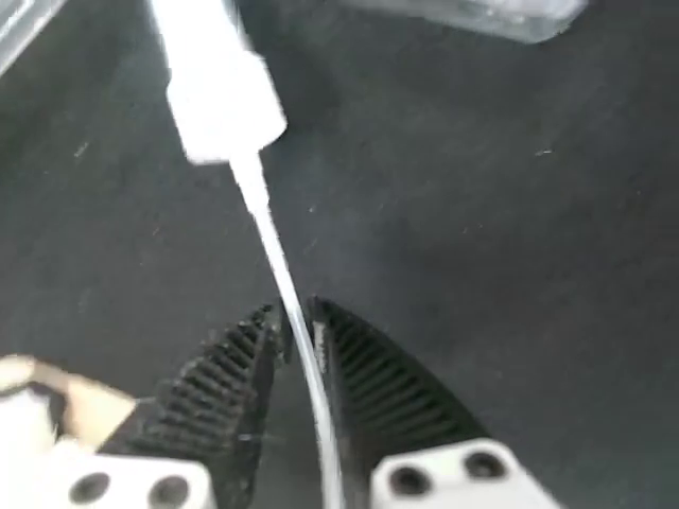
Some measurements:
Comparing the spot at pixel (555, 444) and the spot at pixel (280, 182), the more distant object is the spot at pixel (555, 444).
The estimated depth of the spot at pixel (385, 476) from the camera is 76 mm.
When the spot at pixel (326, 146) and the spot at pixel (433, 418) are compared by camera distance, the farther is the spot at pixel (326, 146).
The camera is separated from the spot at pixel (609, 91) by 137 mm.
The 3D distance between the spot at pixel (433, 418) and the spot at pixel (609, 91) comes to 107 mm.
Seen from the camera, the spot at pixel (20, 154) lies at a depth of 145 mm.
